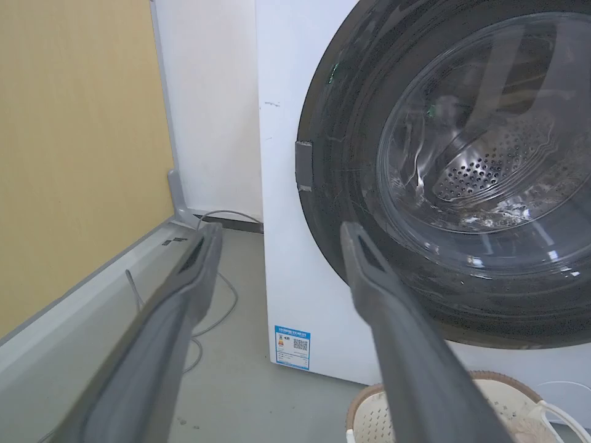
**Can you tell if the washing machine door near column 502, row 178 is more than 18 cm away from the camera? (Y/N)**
Y

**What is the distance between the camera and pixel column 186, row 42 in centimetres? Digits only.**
84.6

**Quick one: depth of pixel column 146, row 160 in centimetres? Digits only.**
91.7

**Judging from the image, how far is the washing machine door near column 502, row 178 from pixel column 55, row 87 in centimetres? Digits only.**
84.6

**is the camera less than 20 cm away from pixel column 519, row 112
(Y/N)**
N

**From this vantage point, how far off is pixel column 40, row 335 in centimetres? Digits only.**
70.5

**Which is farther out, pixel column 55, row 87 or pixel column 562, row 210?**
pixel column 55, row 87

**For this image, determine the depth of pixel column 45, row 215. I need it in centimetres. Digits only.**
65.2

